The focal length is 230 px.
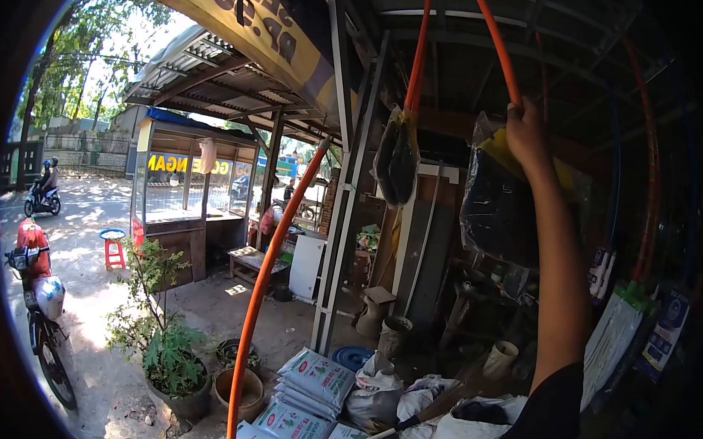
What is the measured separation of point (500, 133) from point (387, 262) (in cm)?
246.0

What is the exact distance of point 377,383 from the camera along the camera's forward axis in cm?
104.8

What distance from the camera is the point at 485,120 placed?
252 mm

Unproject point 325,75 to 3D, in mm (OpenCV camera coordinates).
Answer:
(-129, -690, 963)

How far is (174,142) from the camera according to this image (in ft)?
6.881

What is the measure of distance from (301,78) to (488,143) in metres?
0.899

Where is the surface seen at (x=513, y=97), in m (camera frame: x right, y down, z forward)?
(0.246, -0.187, 0.256)

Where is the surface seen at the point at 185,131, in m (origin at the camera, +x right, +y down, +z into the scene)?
(-2.053, -1.078, 2.193)

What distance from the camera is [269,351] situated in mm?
1863

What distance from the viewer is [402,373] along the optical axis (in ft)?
6.422

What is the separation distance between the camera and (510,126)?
232 millimetres

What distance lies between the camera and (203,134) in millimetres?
2409

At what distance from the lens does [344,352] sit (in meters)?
1.597

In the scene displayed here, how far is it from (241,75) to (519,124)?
2.451 metres

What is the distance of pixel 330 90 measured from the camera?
1.043 metres
